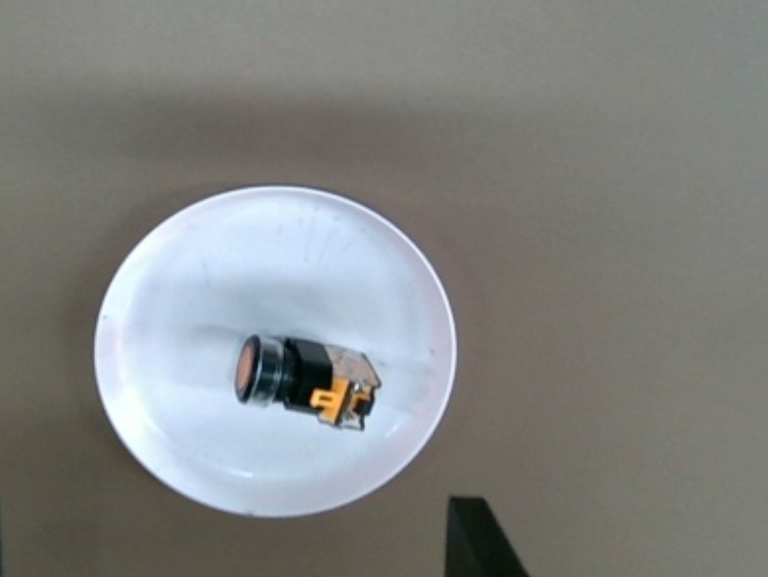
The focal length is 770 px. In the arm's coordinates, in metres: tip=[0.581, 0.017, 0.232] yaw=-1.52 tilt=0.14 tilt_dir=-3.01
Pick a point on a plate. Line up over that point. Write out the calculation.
Plate: at (272, 258)
Going straight down, the gripper lands at: (248, 241)
Error right in the picture ≈ 0.012 m
Error up in the picture ≈ -0.010 m
Picture right, in the arm's axes = (cos(yaw), sin(yaw)) = (cos(-1.52), sin(-1.52)) = (0.051, -0.999)
Picture up, in the arm's axes = (-sin(yaw), cos(yaw)) = (0.999, 0.051)
Move = error right × picture right + error up × picture up = 0.012 × (0.051, -0.999) + (-0.010) × (0.999, 0.051) = (-0.009, -0.012) m
Goal = tip + move = (0.581, 0.017) + (-0.009, -0.012) = (0.572, 0.005) m
Length of the move = √((-0.009)² + (-0.012)²) = 0.015 m
Lined up already (within 0.02 m)? 0.015 < 0.02, so yes
